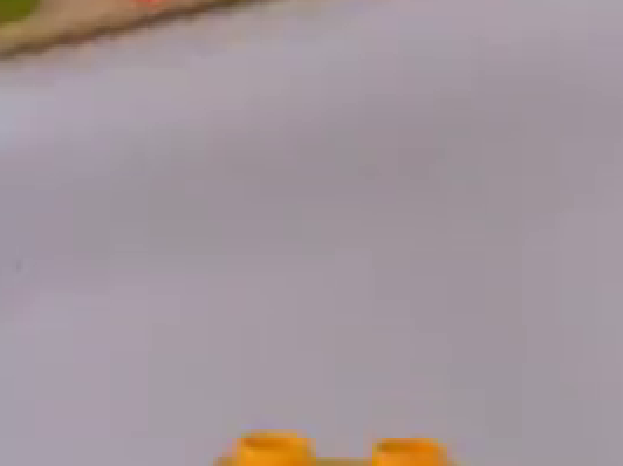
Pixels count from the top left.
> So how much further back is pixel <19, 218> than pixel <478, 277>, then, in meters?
0.068
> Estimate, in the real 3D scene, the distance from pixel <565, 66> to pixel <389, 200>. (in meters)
0.101
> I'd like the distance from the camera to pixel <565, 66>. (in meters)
0.398
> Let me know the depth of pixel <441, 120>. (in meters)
0.395
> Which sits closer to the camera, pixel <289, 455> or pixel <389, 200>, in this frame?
pixel <289, 455>
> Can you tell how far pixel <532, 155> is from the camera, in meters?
0.375
